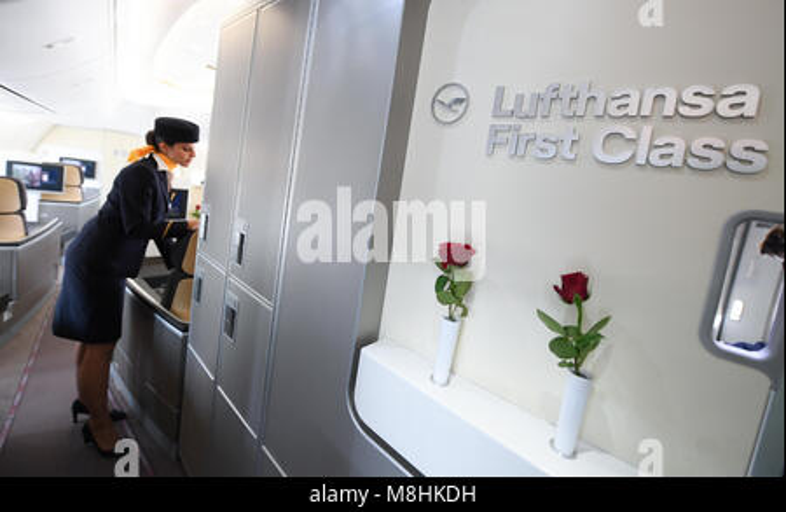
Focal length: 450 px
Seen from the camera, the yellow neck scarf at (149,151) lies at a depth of two hundred twenty centimetres.
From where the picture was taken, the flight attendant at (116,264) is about two hundred nineteen centimetres away.
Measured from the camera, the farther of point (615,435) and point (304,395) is point (304,395).
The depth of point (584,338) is one hundred centimetres.
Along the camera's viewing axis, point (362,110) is one hundred thirty-nine centimetres out.
